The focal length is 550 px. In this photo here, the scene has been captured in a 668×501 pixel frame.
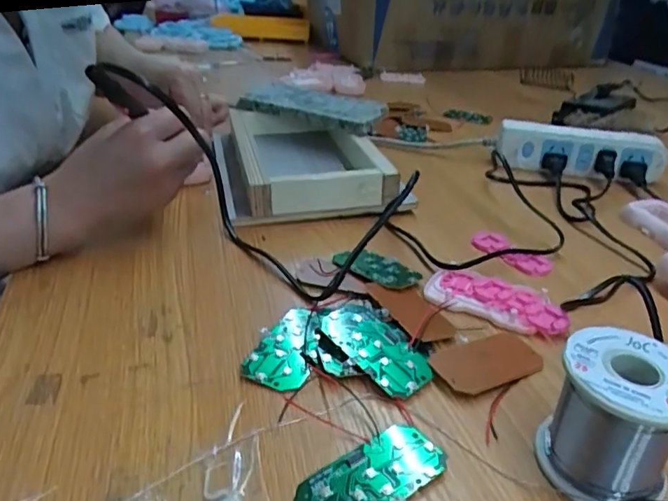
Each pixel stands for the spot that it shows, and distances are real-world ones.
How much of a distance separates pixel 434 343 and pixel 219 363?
134mm

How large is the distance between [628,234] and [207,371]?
1.402ft

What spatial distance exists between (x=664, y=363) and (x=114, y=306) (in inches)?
13.23

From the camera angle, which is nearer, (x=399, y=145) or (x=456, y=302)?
(x=456, y=302)

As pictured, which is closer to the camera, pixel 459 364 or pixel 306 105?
pixel 459 364

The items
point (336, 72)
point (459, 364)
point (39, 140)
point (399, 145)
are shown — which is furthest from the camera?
point (336, 72)

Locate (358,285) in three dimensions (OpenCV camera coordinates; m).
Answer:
(0.019, 0.026, 0.417)

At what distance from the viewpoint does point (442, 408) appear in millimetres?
303

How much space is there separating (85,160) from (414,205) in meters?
0.285

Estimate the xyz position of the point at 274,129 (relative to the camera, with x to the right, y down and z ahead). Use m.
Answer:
(-0.075, -0.155, 0.707)

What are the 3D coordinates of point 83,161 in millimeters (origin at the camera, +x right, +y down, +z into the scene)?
(-188, -67, 427)

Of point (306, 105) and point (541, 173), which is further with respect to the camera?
point (306, 105)

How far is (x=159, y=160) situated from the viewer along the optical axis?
0.429 metres

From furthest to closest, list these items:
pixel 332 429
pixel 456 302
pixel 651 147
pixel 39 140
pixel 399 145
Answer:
1. pixel 399 145
2. pixel 651 147
3. pixel 39 140
4. pixel 456 302
5. pixel 332 429

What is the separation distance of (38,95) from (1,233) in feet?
0.627

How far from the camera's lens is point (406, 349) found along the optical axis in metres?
0.333

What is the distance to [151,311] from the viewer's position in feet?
1.246

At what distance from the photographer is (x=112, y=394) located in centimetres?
31.4

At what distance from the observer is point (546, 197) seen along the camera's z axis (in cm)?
59.8

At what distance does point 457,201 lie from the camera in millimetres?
651

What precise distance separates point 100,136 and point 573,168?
0.505 meters

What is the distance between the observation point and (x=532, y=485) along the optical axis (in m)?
0.260

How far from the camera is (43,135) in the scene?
552 millimetres
